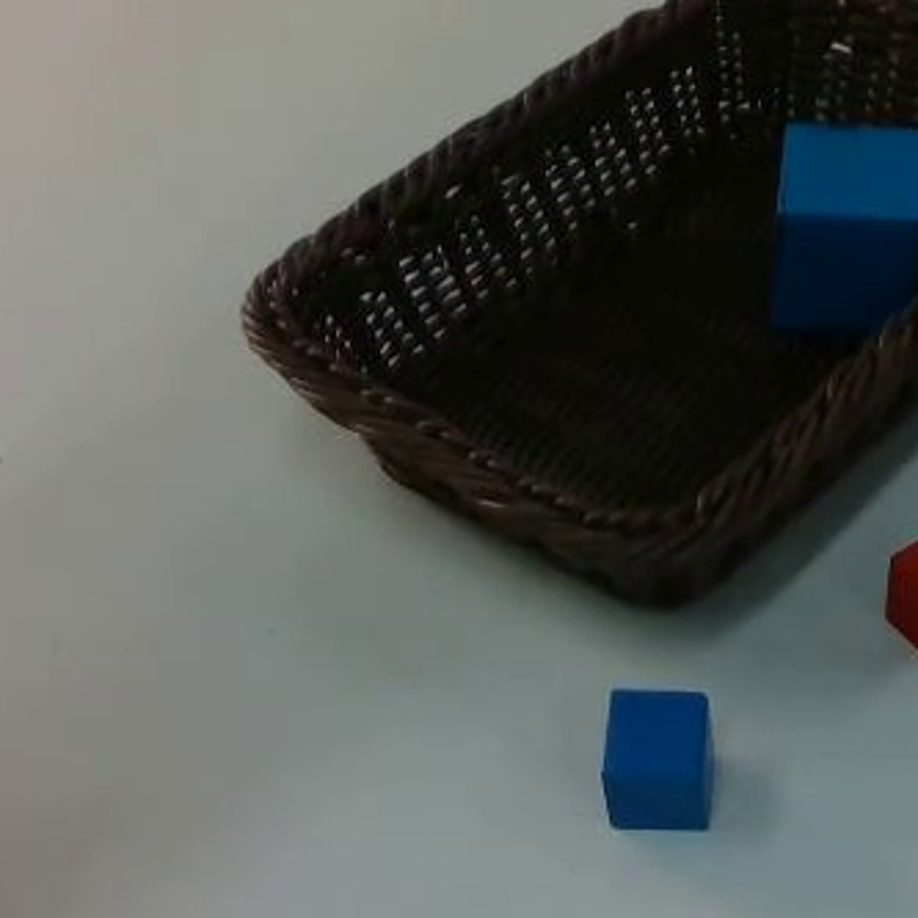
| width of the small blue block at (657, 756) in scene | 3.0 centimetres |
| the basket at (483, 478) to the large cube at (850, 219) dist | 16.3 centimetres |
